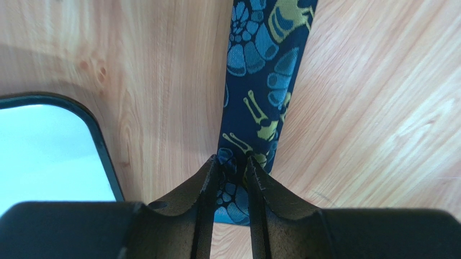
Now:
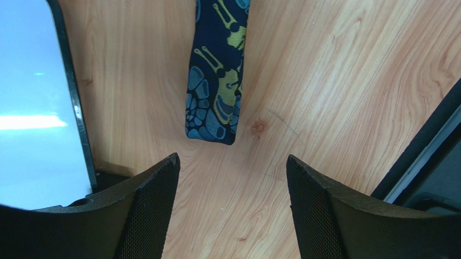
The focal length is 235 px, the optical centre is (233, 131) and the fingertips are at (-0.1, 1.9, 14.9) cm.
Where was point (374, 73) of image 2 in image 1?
[437, 167]
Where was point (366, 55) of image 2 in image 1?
[431, 152]
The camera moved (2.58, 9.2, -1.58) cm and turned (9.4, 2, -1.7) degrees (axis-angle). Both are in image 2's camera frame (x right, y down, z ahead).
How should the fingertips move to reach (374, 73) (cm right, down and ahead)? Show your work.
In image 1: (437, 167)
Lens distortion: small
Corrected for the turn = (437, 167) rotated by (-9.4, -2, 1.7) degrees = (429, 212)
Disparity in y = 212 - 73 = 139 px
Pixels from centre = 212 - 131 = 81 px
Depth = (focal length * move down - pixels from centre * move ahead) / disparity = (235 * 9.2 - 81 * (-1.58)) / 139 = (2162 - (-127.98)) / 139 = 2289.98 / 139 = 16.5 cm
Right of the camera = (x - centre x) * depth / focal length = (374 - 233) * 16.5 / 235 = 9.9 cm
Down from the camera = (y - centre y) * depth / focal length = (73 - 131) * 16.5 / 235 = -4.1 cm
From the fingertips = (right, down, depth) - fingertips = (9.9, -4.1, 16.5) - (-0.1, 1.9, 14.9) = (10.0, -6.0, 1.6) cm
Is that point where the fingertips would close? no
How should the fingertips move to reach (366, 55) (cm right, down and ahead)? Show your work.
In image 1: (431, 152)
Lens distortion: small
Corrected for the turn = (431, 152) rotated by (-9.4, -2, 1.7) degrees = (422, 196)
Disparity in y = 196 - 55 = 141 px
Pixels from centre = 196 - 131 = 65 px
Depth = (focal length * move down - pixels from centre * move ahead) / disparity = (235 * 9.2 - 65 * (-1.58)) / 141 = (2162 - (-102.7)) / 141 = 2264.7 / 141 = 16.1 cm
Right of the camera = (x - centre x) * depth / focal length = (366 - 233) * 16.1 / 235 = 9.1 cm
Down from the camera = (y - centre y) * depth / focal length = (55 - 131) * 16.1 / 235 = -5.2 cm
From the fingertips = (right, down, depth) - fingertips = (9.1, -5.2, 16.1) - (-0.1, 1.9, 14.9) = (9.2, -7.1, 1.2) cm
Is that point where the fingertips would close? no
